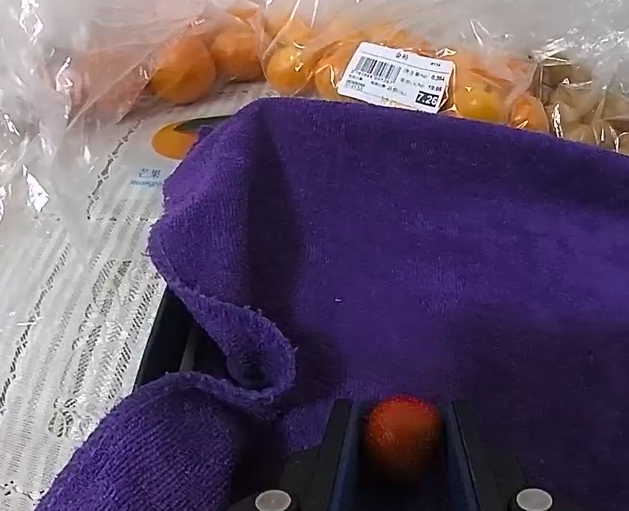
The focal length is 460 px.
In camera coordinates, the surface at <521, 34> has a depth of 0.243 metres.
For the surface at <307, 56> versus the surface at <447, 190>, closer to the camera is the surface at <447, 190>.
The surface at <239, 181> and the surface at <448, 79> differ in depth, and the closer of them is the surface at <239, 181>.
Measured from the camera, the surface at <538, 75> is 0.240 metres away.
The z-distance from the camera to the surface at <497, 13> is 0.243 metres.
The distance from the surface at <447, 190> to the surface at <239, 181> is 0.090 metres.
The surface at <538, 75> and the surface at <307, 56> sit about 0.138 metres from each other.
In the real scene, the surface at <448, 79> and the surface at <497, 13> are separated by 0.072 metres, point to point.
